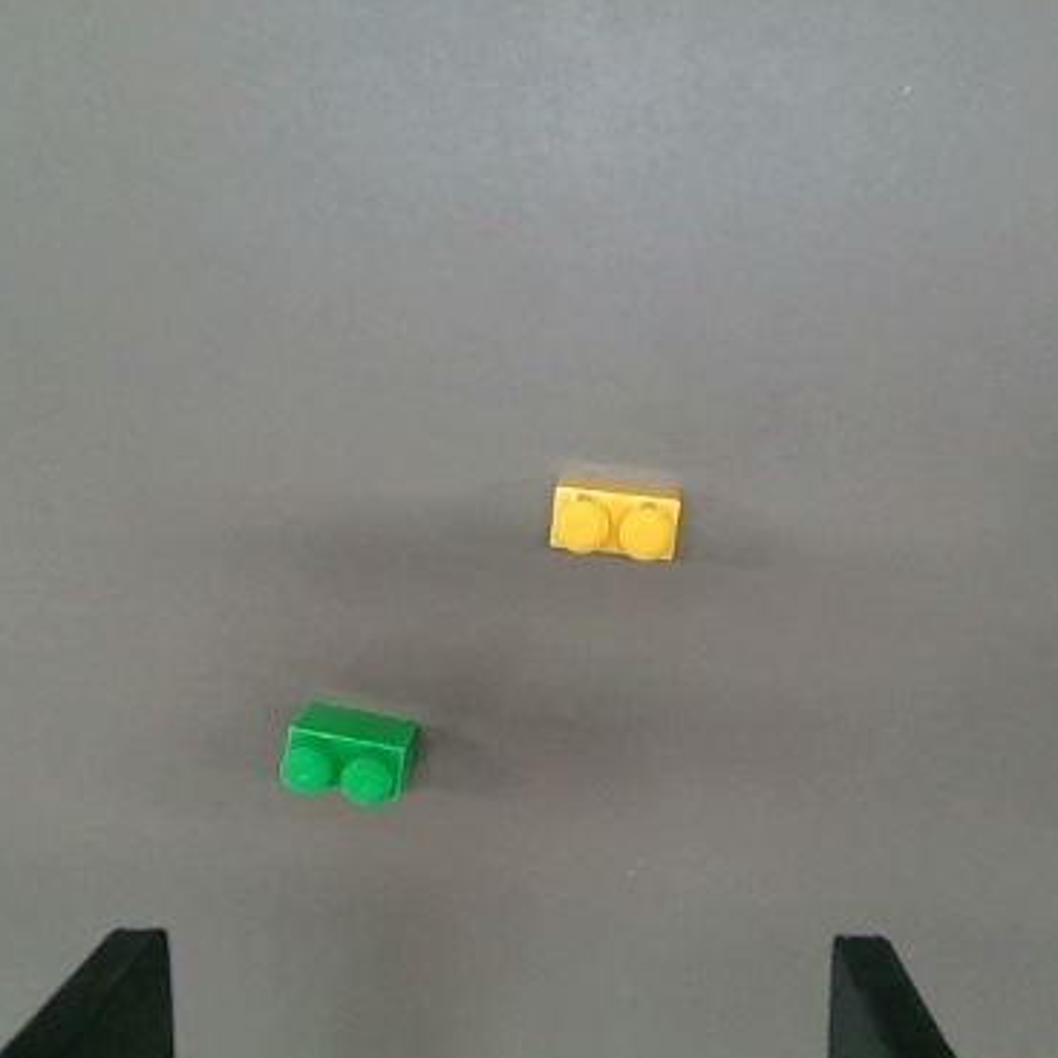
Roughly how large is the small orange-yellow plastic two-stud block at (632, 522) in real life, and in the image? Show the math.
Physical size ≈ 6.0 cm
Edge pixels: (555, 513), (675, 527)
Apparent size = √((675 - 555)² + (527 - 513)²) = 121 px
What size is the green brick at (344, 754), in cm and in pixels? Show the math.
Physical size ≈ 6.4 cm
Edge pixels: (290, 745), (409, 766)
Apparent size = √((409 - 290)² + (766 - 745)²) = 121 px
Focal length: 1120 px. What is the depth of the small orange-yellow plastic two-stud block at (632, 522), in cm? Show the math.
Distance = focal length · physical size / apparent size = 1120 · 6.0 / 121 = 55.5 cm
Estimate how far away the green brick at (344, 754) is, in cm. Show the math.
Distance = focal length · physical size / apparent size = 1120 · 6.4 / 121 = 59.2 cm
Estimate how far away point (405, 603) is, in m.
0.615
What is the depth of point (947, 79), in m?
0.540
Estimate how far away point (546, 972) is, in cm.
67.0
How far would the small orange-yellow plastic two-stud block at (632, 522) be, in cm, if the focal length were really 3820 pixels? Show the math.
Distance = focal length · physical size / apparent size = 3820 · 6.0 / 121 = 189.4 cm
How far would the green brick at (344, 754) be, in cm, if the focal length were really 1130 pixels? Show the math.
Distance = focal length · physical size / apparent size = 1130 · 6.4 / 121 = 59.8 cm
